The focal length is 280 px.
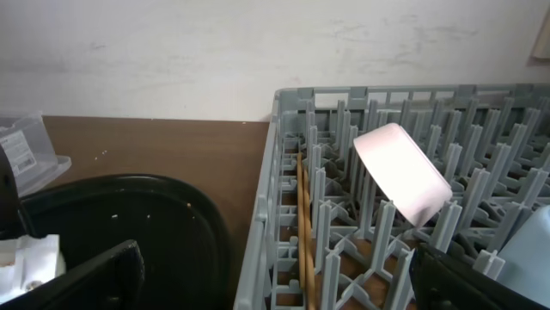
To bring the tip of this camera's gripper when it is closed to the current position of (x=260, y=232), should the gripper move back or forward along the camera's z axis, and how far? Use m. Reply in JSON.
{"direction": "forward", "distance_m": 0.110}

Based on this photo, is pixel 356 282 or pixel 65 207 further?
pixel 65 207

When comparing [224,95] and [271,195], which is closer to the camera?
[271,195]

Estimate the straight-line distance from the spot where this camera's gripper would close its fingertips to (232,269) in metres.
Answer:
0.218

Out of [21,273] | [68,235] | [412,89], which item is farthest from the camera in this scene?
[412,89]

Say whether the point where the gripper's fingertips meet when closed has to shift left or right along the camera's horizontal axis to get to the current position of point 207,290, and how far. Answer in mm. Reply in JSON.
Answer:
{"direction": "left", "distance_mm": 64}

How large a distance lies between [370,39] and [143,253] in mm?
521

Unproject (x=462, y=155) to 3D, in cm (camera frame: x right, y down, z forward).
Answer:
(27.8, 0.2, 40.4)

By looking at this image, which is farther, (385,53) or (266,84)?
(266,84)

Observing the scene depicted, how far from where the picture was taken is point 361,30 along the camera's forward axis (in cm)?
52.8

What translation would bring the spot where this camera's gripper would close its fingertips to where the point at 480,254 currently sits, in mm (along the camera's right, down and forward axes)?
(141, 33, 92)

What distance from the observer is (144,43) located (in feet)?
1.996

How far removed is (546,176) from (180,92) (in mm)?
636

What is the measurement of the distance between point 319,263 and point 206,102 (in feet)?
1.596

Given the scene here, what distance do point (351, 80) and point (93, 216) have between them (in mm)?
511

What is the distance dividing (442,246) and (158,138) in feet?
1.767

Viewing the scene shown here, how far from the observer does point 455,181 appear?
1.303 feet

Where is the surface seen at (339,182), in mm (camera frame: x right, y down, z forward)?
(94, 41, 393)

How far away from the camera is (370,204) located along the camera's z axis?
0.301 meters

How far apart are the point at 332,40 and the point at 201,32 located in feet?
0.880

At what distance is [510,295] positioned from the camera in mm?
61

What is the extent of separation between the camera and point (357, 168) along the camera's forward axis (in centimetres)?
35.7

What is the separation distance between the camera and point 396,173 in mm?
270

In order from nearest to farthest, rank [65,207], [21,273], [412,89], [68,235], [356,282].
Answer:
[21,273]
[356,282]
[68,235]
[65,207]
[412,89]

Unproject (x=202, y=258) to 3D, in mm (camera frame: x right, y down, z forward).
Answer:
(-77, 115, 307)

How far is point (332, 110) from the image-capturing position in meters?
0.525

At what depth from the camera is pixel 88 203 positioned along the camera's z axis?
399mm
